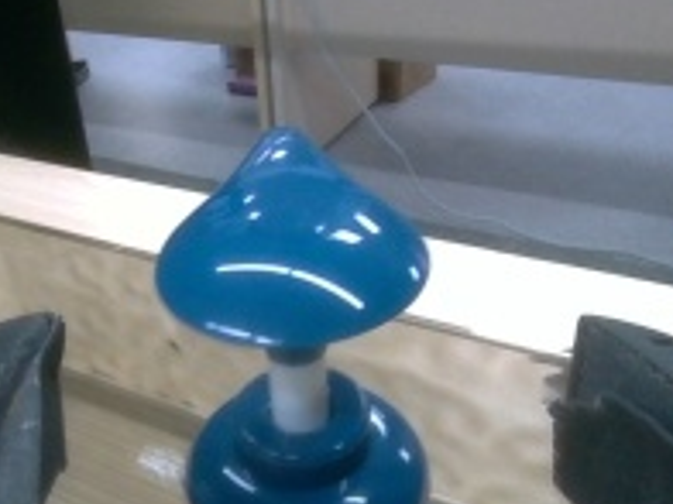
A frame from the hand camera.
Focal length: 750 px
Question: Estimate the camera's range to the surface at (568, 197).
Answer: approx. 182.6 centimetres

Question: How far from the camera would you say the surface at (386, 138) is?
Answer: approx. 210.4 centimetres

Question: Okay, how far behind the surface at (513, 471) does the surface at (454, 169) sit?
Answer: approx. 170.7 centimetres

